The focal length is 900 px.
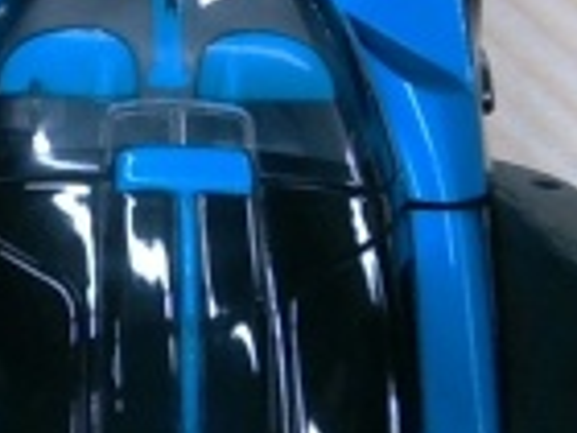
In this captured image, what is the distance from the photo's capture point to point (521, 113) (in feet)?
0.436

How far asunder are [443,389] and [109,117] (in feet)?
0.116

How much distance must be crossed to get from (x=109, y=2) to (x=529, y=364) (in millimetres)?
47

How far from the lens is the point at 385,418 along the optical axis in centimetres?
7.8

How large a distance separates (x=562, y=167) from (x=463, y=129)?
0.176ft

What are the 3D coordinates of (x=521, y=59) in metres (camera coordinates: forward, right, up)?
(0.135, 0.031, 0.022)

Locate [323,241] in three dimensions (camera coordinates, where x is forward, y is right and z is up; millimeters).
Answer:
(76, 2, -2)

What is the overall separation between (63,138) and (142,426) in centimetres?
2.4

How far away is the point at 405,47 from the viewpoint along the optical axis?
0.080 m

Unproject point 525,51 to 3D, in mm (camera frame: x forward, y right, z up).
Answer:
(136, 32, 23)

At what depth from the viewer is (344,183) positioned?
0.078 metres

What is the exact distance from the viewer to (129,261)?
0.232ft

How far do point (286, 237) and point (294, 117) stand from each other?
0.010 m

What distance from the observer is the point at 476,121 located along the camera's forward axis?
84mm

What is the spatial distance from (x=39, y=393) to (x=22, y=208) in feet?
0.050

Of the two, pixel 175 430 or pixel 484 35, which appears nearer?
pixel 175 430

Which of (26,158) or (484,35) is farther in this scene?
(484,35)

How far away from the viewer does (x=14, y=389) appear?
0.070 meters

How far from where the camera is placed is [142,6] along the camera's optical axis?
0.075 m

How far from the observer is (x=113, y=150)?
72 millimetres
